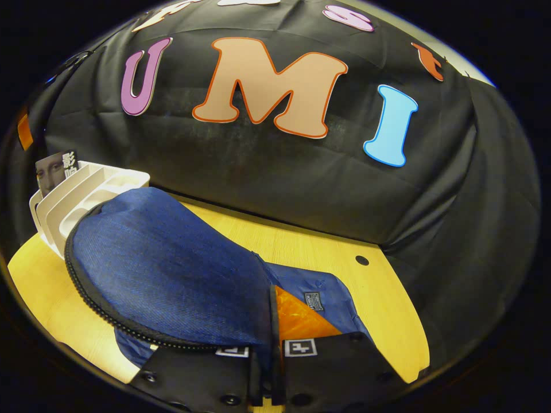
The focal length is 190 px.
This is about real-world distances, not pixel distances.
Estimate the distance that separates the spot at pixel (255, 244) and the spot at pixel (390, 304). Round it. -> That's roughly 40 cm.
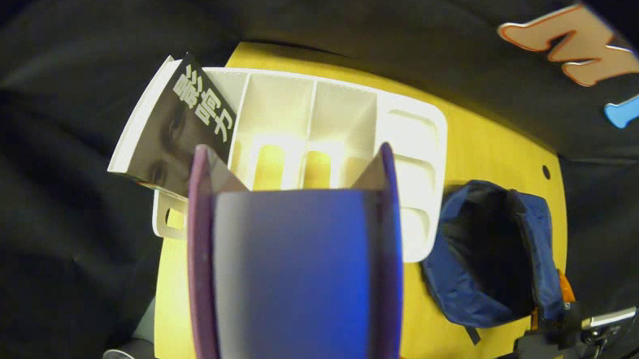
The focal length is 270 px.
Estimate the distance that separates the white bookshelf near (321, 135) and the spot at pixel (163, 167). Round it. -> That's roughly 28 cm.
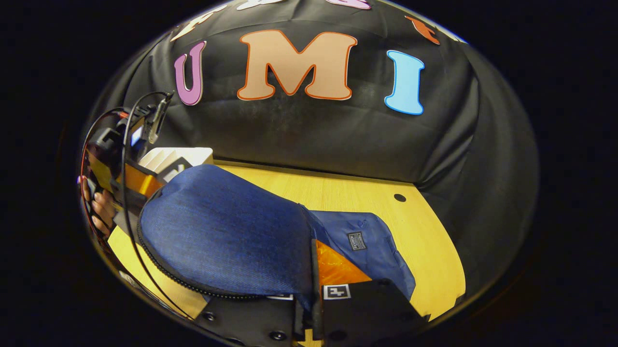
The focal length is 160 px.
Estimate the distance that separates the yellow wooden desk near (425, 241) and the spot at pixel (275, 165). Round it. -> That's roughly 58 cm.
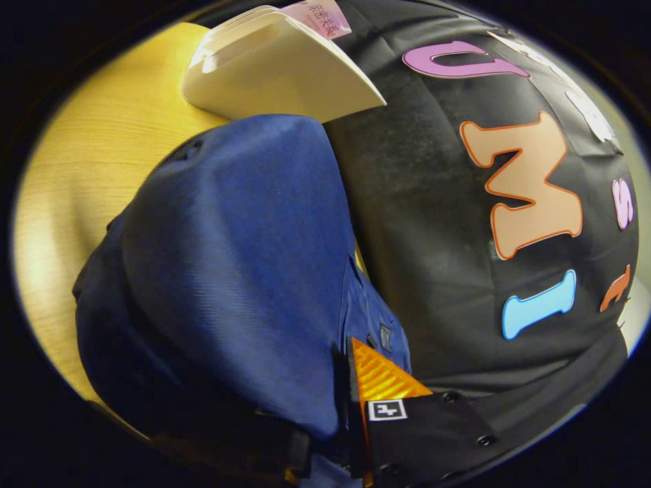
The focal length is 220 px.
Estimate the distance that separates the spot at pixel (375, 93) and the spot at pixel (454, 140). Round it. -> That's roughly 26 cm.
